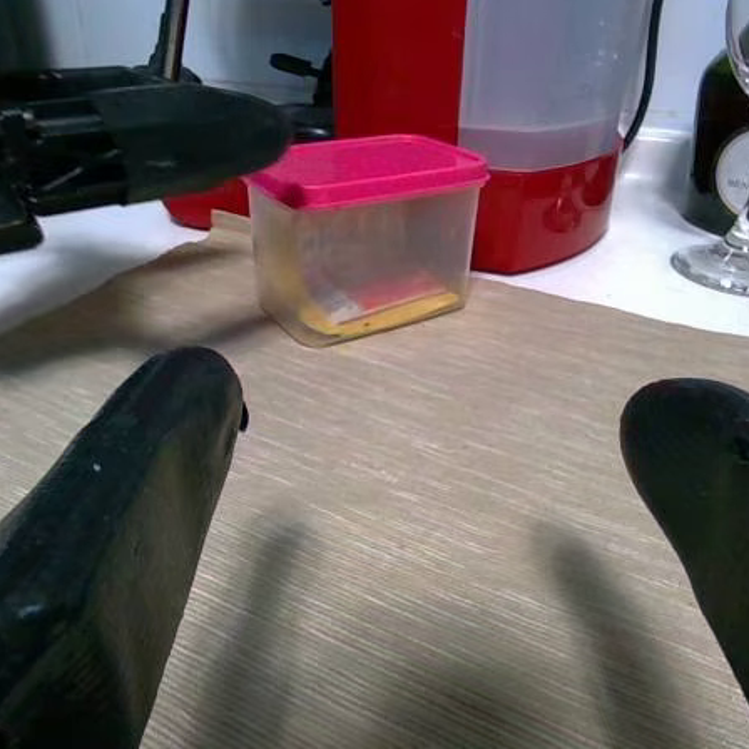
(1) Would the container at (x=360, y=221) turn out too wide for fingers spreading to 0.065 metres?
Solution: Yes.
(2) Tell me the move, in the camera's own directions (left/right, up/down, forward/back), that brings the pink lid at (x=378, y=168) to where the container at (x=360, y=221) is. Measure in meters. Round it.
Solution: Left 0.01 metres / down 0.02 metres / back 0.01 metres.
